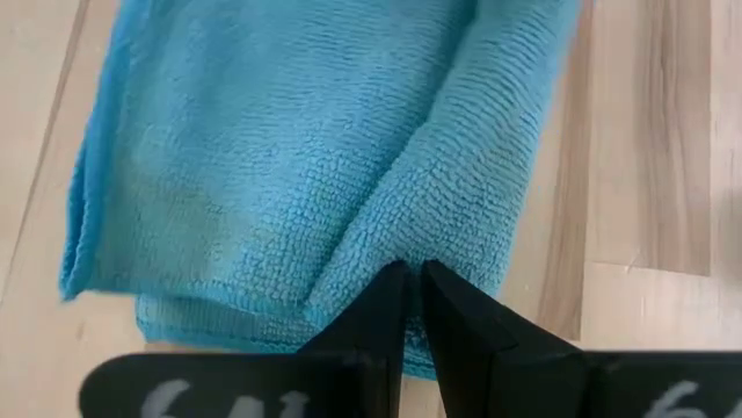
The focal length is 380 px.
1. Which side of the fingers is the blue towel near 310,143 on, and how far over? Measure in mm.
Best guess: 30 mm to the left.
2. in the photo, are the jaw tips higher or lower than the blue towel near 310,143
The jaw tips are lower in the photo.
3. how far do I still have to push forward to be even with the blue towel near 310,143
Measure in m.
0.018 m ahead.
